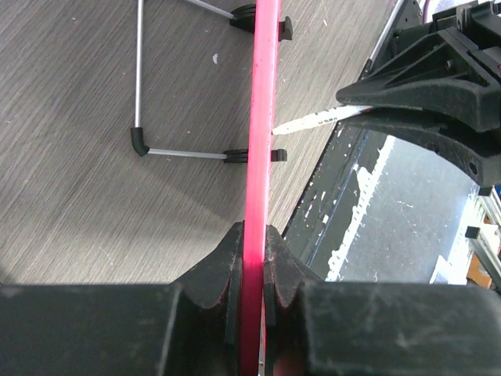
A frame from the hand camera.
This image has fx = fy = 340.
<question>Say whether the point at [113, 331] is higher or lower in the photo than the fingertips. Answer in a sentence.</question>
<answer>The point at [113, 331] is lower in the photo.</answer>
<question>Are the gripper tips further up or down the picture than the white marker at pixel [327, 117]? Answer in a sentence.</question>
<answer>In the picture, the gripper tips appear further down.</answer>
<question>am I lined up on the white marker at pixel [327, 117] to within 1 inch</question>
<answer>No</answer>
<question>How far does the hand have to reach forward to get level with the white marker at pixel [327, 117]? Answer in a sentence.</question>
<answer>Only counting the approach direction, the white marker at pixel [327, 117] is forward of the fingertip plane by 5.0 inches.</answer>
